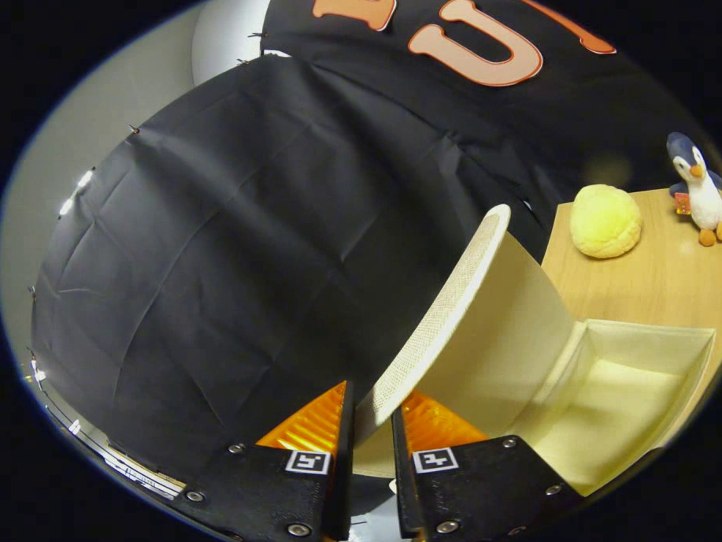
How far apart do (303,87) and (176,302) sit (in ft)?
3.226

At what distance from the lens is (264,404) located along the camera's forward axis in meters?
0.651

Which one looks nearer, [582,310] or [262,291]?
[582,310]

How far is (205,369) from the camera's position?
611 mm

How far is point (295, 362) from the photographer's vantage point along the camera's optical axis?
0.694m

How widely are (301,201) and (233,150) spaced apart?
0.323 m

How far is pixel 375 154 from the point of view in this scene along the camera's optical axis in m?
0.811

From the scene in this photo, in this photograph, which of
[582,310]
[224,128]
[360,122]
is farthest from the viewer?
[360,122]

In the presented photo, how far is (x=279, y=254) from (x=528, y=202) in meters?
0.927

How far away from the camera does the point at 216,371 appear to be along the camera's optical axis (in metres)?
0.621

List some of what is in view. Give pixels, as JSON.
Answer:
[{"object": "tabletop", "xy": [655, 283]}, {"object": "lid", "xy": [442, 322]}]

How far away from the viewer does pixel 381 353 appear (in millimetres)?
765

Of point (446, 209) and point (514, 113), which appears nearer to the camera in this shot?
point (514, 113)

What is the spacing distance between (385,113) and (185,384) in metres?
1.234

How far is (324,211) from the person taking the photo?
2.471 feet

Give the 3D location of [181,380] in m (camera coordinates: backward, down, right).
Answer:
(-0.581, 0.379, -0.557)

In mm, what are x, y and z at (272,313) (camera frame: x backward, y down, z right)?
(-688, 137, -251)

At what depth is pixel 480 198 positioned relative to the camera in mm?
838
